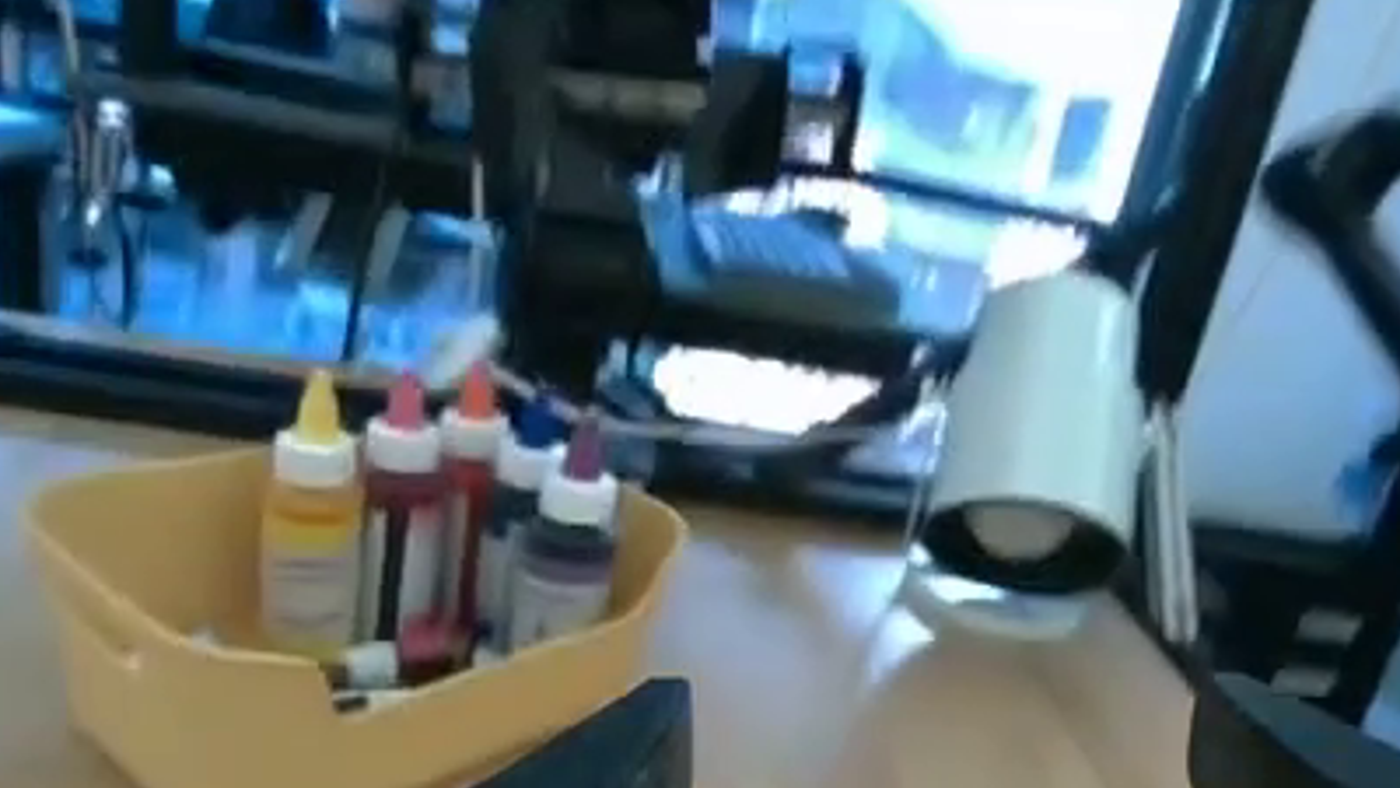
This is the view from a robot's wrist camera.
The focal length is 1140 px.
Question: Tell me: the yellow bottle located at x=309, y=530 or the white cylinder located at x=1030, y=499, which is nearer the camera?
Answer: the yellow bottle

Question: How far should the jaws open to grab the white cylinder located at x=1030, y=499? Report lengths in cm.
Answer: About 9.6cm across.

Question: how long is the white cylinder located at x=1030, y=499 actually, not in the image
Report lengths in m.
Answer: Around 0.169m, longest side.

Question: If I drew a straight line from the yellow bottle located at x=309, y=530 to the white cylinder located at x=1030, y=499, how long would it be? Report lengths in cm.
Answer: Close to 31.3cm.

